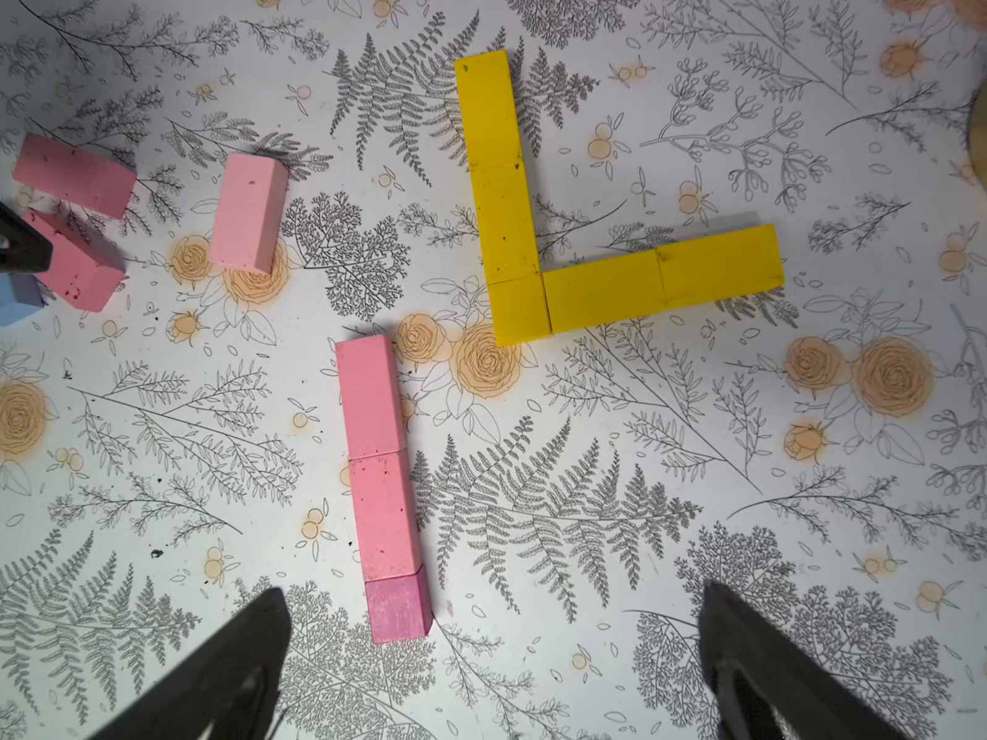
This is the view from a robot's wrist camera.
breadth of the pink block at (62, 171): 2.9 centimeters.
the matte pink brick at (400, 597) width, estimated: 3.2 centimeters.
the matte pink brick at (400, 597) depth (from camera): 21.7 centimeters.
